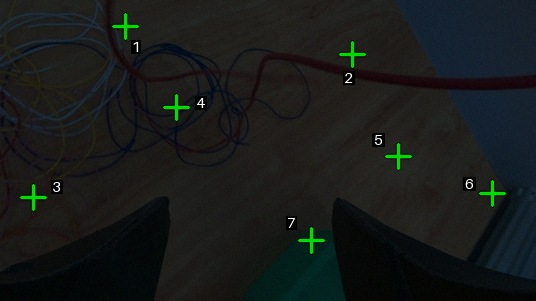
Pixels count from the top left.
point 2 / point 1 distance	11.7 inches
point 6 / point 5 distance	8.8 inches
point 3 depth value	10.3 inches
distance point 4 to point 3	5.9 inches
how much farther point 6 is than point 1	9.5 inches
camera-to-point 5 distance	18.9 inches
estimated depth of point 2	18.8 inches
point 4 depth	13.3 inches
